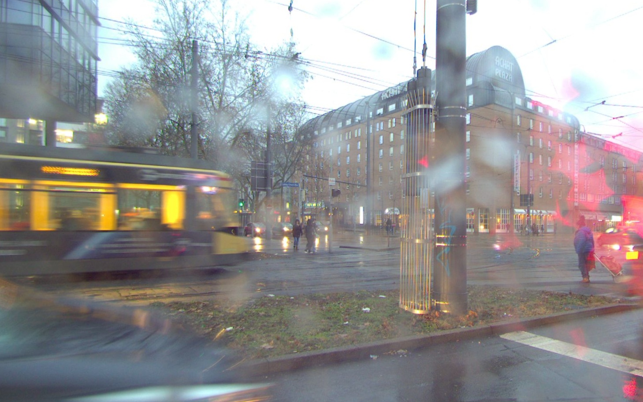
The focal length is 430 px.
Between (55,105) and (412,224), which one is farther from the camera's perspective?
(55,105)

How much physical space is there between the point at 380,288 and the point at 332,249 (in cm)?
1150

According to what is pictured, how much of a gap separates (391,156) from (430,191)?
0.73 m

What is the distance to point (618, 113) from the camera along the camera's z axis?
6.43 meters

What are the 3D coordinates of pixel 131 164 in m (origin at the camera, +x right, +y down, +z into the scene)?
(-4.98, -0.91, 11.73)

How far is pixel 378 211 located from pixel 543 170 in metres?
79.9

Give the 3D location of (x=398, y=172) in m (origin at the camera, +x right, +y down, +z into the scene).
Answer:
(1.12, -0.40, 6.23)

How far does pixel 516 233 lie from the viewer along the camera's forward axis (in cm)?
6433

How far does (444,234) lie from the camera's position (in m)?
6.20

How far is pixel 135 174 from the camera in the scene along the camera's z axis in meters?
11.8

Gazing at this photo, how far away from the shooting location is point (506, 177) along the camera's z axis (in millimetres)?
68172

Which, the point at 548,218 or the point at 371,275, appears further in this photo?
the point at 548,218

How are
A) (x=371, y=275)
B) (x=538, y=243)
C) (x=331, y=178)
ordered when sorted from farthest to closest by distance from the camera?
(x=538, y=243)
(x=331, y=178)
(x=371, y=275)

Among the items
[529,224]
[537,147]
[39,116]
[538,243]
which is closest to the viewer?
[39,116]

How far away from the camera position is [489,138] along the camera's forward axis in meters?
65.9

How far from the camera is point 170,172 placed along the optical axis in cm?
1222

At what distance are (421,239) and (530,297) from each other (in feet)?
10.1

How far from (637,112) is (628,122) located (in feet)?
0.57

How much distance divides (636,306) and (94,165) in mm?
11690

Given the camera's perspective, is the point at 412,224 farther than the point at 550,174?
No

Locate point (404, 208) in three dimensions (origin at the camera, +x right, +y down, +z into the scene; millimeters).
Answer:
(1237, 107, 6390)

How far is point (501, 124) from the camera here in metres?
67.4

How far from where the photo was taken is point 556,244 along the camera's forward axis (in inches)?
444
